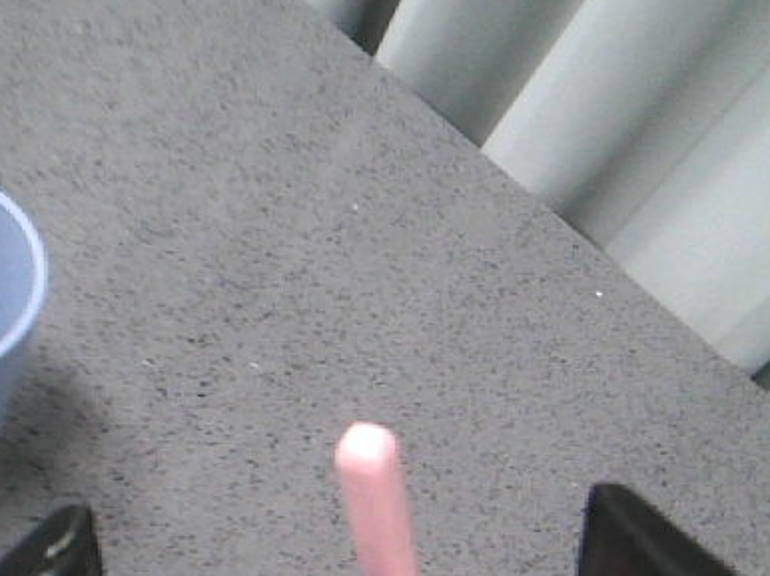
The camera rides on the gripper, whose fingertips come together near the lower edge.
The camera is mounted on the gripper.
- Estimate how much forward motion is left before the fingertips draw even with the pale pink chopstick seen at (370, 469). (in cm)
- 1.4 centimetres
